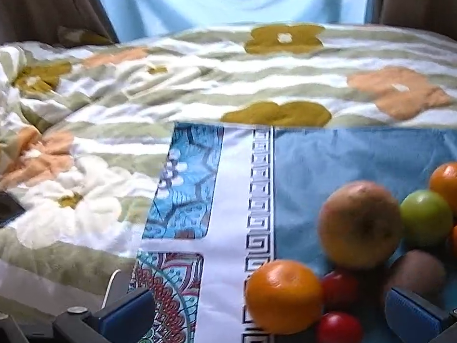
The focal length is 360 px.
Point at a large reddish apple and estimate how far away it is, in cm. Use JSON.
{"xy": [360, 225], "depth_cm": 27.2}
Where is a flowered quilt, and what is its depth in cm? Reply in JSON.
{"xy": [276, 87], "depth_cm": 91.5}
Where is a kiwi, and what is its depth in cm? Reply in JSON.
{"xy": [416, 273], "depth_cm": 26.2}
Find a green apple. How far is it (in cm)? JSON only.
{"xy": [426, 211], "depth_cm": 29.7}
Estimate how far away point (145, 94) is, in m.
0.939
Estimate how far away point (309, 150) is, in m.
0.432
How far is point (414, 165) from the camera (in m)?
0.404
